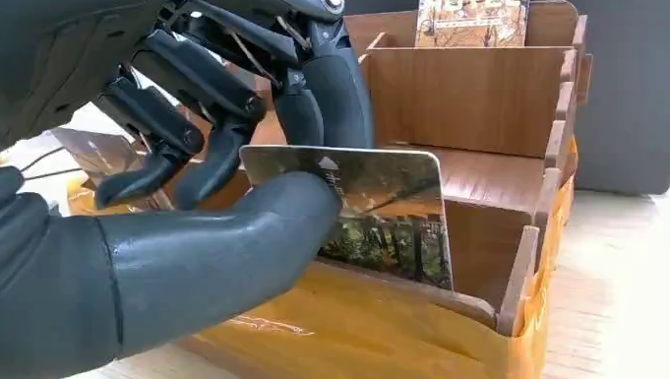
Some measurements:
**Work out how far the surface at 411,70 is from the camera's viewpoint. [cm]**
It's roughly 20.1 cm from the lens.

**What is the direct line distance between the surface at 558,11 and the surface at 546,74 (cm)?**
It's about 3.4 cm.

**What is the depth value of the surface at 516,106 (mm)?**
The surface at 516,106 sits about 190 mm away.

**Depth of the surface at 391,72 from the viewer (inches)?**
Somewhere near 8.1 in.

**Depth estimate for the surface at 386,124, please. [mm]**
That's 221 mm.

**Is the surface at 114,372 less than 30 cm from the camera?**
yes

